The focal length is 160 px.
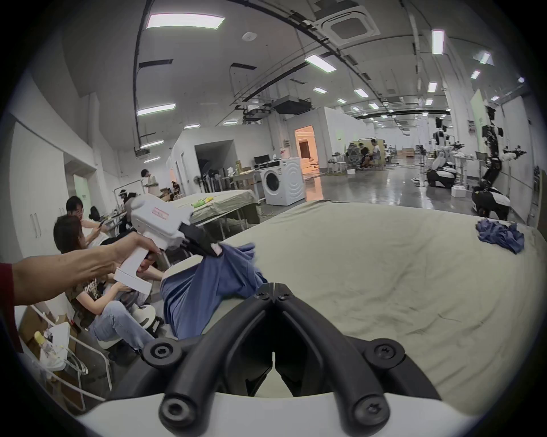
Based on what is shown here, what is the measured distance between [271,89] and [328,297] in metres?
8.609

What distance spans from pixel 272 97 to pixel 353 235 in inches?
329.15

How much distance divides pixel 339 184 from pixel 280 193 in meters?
2.152

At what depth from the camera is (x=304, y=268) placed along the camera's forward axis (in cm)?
50.7

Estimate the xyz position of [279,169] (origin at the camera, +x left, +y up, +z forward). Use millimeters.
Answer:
(-111, 849, 2712)

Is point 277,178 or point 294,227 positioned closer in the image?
point 294,227

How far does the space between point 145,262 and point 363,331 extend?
465 millimetres

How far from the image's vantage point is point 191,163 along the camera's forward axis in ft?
19.067

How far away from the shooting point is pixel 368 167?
225.46 inches

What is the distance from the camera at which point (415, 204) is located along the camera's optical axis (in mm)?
1940

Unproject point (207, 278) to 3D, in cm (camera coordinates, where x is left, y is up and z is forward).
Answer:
(16.0, -14.5, 35.7)

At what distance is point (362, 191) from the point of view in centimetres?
320.7

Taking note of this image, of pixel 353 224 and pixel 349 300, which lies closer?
pixel 349 300

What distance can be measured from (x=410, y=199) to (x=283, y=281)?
2981 millimetres

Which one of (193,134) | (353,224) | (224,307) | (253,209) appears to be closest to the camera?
(224,307)

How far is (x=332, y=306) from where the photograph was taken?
33.8 cm

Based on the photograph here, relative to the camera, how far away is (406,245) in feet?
1.530

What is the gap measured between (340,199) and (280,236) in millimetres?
2597

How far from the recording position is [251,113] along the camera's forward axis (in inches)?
252.09

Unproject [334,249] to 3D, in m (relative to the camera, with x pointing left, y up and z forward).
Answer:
(-0.226, -0.115, 0.573)

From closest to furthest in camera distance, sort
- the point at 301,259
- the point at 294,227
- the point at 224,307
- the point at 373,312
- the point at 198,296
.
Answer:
the point at 373,312
the point at 198,296
the point at 224,307
the point at 301,259
the point at 294,227

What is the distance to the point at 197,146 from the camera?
595.7 cm

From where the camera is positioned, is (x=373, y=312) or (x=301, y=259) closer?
(x=373, y=312)
